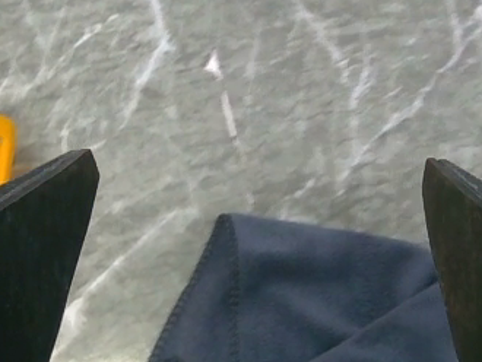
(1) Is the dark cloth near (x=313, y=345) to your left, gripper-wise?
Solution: no
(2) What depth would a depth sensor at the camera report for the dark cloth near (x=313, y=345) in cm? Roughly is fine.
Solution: about 31 centimetres
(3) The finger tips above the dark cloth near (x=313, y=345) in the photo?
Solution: yes
